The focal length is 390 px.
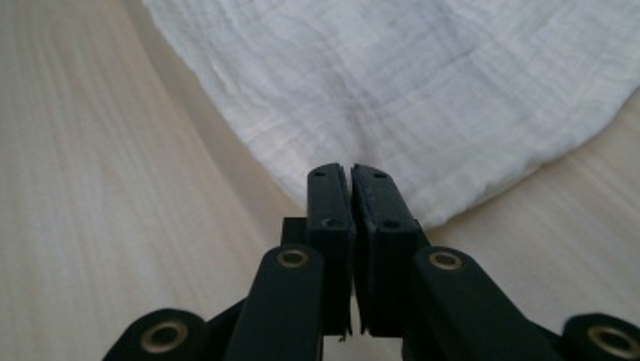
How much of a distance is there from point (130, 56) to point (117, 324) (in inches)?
5.00

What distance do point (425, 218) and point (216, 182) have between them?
0.081 meters

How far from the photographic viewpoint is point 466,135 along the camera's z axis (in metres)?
0.142

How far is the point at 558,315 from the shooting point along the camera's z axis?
0.125 meters

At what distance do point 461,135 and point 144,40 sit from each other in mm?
159

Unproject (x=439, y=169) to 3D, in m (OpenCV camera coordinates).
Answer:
(0.040, -0.004, 0.133)

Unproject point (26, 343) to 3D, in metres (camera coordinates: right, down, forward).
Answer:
(-0.102, 0.057, 0.133)

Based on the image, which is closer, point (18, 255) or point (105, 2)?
point (18, 255)

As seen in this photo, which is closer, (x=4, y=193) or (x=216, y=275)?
(x=216, y=275)

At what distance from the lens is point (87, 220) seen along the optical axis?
15.1 centimetres

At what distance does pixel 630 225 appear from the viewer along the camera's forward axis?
135 millimetres

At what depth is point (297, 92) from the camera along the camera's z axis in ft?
0.531

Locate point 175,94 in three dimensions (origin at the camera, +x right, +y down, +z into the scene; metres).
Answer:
(-0.066, -0.040, 0.176)

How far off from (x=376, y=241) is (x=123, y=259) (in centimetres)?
11.1

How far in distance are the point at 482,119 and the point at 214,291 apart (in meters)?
0.116

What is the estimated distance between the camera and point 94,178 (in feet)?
0.524

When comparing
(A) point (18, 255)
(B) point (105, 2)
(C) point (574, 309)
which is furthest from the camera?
(B) point (105, 2)

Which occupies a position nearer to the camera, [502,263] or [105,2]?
[502,263]

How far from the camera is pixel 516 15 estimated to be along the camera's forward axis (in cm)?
17.7

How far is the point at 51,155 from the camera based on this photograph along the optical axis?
6.56 inches

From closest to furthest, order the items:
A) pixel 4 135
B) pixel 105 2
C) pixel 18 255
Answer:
pixel 18 255
pixel 4 135
pixel 105 2

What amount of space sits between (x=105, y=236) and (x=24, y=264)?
32mm

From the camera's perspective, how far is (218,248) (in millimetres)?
142
